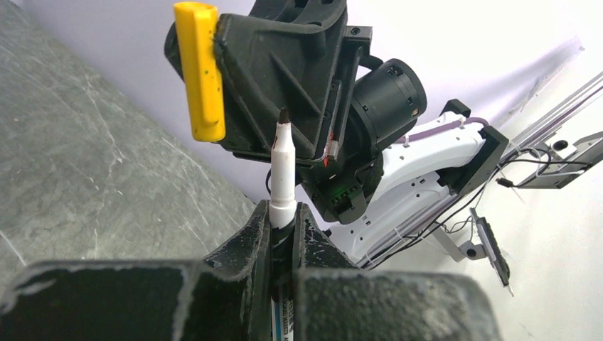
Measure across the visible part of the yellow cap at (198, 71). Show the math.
Real span ≈ 1.1 cm
Edges: (182, 73), (218, 70)
Span in pixels = √((218 − 182)² + (73 − 70)²) = 36 px
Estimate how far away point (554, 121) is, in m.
0.718
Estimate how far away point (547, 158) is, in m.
0.705
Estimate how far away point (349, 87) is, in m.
0.182
